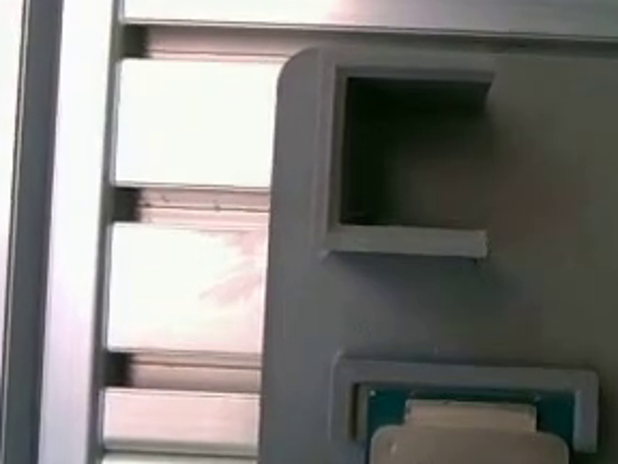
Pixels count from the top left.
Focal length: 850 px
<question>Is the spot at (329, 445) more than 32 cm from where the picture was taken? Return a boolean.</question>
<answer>false</answer>
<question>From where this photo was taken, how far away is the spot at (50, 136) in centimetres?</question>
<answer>about 21.8 cm</answer>
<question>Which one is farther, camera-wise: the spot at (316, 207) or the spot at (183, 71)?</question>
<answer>the spot at (183, 71)</answer>
